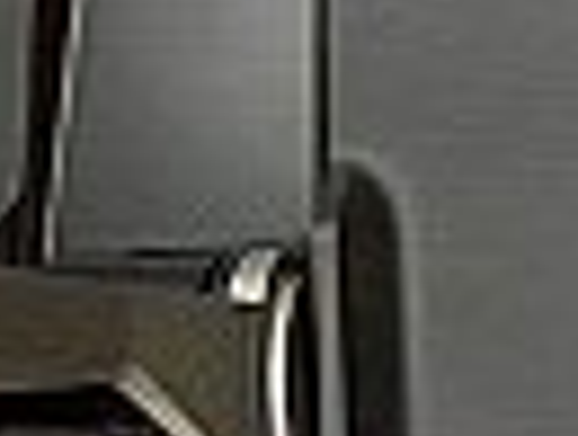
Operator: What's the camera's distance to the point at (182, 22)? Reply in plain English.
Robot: That's 52.1 cm.
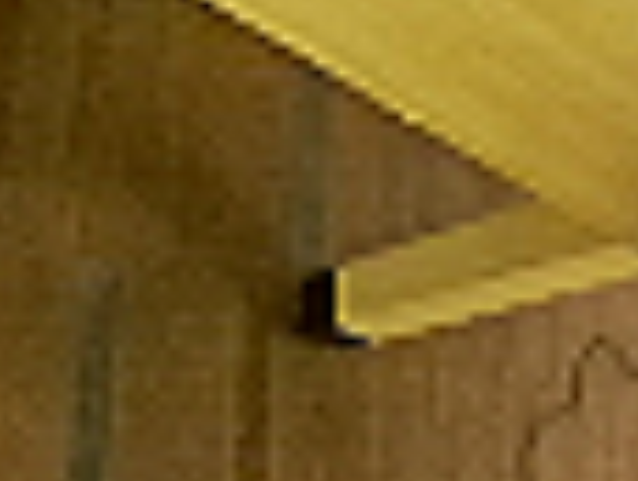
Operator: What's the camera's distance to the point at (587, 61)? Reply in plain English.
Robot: That's 39.1 cm.
